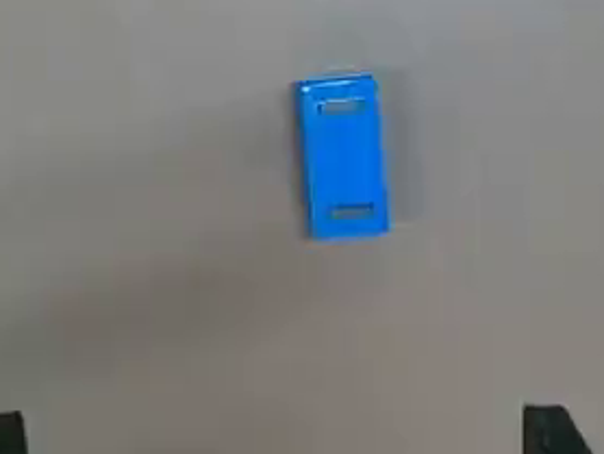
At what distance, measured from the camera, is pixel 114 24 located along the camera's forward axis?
0.570 m

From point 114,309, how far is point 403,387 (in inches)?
8.52

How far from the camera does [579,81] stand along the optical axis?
1.890 feet

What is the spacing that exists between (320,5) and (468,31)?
10.4 centimetres

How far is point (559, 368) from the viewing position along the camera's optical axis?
62.7 centimetres

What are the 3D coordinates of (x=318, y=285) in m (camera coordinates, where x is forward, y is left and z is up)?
(0.613, -0.012, -0.040)

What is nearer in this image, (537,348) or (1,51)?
(1,51)

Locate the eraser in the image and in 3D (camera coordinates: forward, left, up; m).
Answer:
[342, 159], at (0.553, -0.027, 0.045)

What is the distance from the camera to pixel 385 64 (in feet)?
1.884

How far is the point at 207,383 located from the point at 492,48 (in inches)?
12.39

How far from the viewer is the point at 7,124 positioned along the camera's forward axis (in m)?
0.587

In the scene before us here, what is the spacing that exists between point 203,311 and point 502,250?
219mm

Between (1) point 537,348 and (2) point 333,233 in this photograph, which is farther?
(1) point 537,348

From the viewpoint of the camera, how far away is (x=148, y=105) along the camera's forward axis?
0.583 m

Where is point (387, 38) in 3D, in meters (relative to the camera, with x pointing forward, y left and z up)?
(0.570, -0.059, 0.131)

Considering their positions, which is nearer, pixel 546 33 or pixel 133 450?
pixel 546 33

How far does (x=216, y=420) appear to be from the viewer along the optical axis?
2.094 ft

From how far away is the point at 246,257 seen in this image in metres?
0.608
